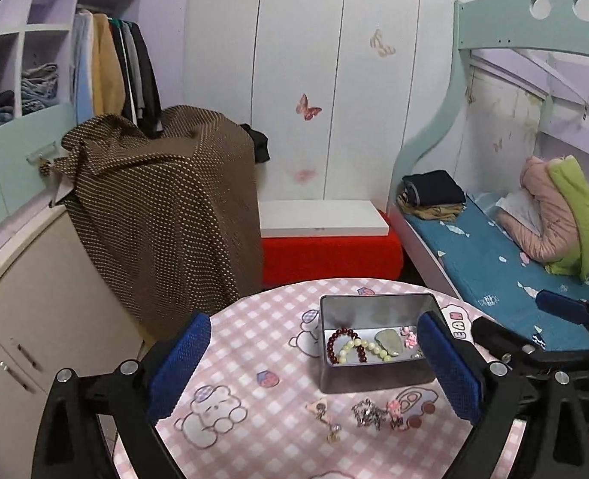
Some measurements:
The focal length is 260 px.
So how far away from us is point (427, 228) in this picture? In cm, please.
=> 110.7 cm.
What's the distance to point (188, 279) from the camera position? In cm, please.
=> 65.7 cm.
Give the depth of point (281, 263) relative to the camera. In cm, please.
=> 119.9 cm.
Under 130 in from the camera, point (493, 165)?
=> Yes.
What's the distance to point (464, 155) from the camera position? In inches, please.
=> 50.6 in.
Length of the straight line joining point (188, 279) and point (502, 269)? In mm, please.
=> 1164 mm.
